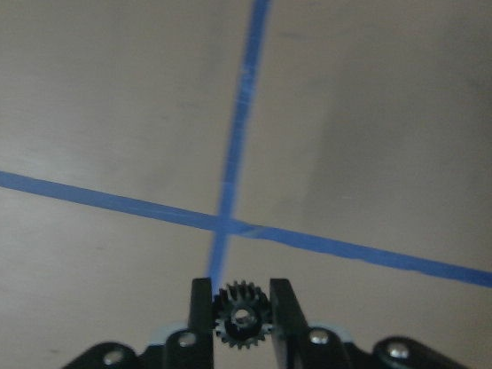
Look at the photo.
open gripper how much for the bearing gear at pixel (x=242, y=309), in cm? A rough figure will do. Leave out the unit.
2

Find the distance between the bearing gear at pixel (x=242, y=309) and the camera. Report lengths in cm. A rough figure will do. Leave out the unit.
14

